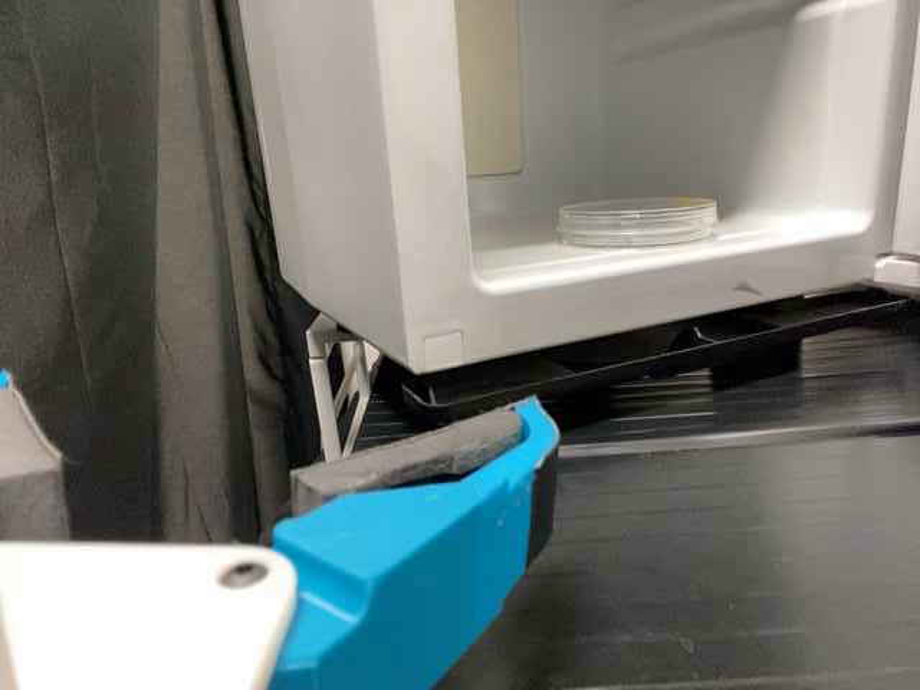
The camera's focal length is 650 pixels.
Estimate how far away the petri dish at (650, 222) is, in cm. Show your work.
Real size ≈ 8.8 cm
Opposite edges: (558, 222), (715, 222)
Size in pixels = 715 − 558 = 157 px
Distance from the camera = focal length × real size / size in pixels = 650 × 8.8 / 157 = 36.4 cm
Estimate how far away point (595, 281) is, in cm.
31.5
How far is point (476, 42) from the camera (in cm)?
54.3
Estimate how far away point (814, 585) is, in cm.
19.3
